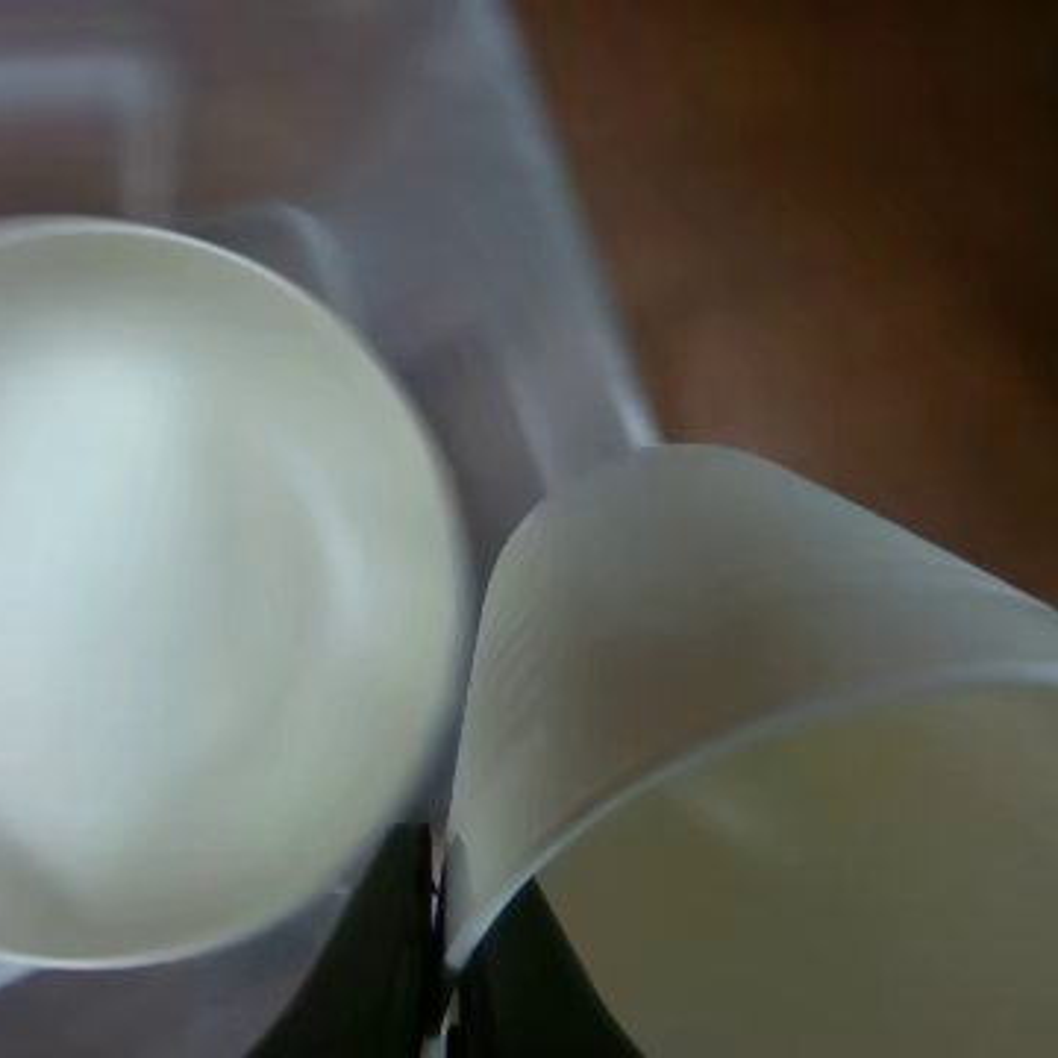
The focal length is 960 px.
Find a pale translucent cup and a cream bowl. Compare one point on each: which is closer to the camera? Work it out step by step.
Pale translucent cup: at (894, 794), depth ≈ 14.3 cm
Cream bowl: at (72, 589), depth ≈ 30.3 cm
Comparison: 14.3 < 30.3
Closer: pale translucent cup
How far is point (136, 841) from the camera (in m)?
0.285
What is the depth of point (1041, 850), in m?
0.127
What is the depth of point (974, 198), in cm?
57.8
